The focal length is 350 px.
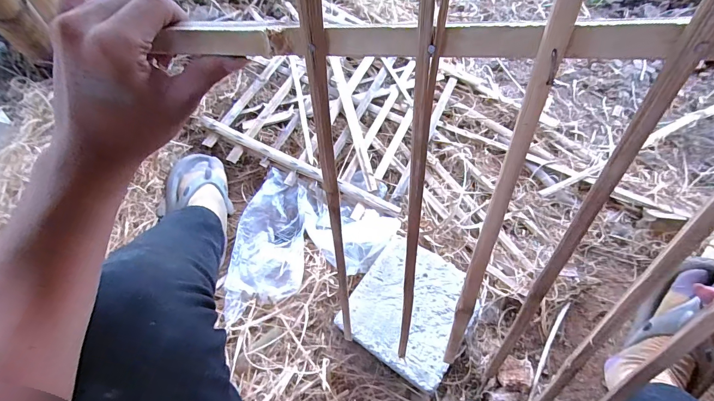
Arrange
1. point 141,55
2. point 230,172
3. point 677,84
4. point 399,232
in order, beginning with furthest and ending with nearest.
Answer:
point 230,172, point 399,232, point 141,55, point 677,84

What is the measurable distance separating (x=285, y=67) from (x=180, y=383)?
824mm

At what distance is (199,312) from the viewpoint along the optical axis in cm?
30.5

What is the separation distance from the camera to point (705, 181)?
0.857m

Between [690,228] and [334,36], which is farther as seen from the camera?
[690,228]

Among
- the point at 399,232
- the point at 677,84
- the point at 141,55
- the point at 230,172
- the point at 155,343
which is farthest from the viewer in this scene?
the point at 230,172

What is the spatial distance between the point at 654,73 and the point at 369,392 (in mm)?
1167

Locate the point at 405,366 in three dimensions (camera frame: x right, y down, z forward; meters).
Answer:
(0.080, 0.272, 0.568)

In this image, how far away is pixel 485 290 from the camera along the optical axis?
2.182ft

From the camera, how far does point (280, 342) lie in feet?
2.079

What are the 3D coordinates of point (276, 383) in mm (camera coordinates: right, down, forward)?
(-138, 311, 590)

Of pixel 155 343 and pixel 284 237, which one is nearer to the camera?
pixel 155 343

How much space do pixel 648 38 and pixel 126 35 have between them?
272mm

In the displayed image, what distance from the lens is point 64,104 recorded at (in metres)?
0.213

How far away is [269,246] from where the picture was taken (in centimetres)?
73.9

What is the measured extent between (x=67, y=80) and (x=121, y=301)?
15.6 cm

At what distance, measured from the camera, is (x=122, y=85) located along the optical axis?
0.684ft

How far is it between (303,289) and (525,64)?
859mm

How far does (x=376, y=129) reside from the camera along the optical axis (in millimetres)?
841

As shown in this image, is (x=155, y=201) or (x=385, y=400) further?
(x=155, y=201)

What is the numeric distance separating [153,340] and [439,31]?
0.282 m

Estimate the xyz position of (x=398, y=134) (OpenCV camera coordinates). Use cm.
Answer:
(9.9, -15.6, 82.5)

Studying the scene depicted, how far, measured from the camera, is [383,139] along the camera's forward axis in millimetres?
844
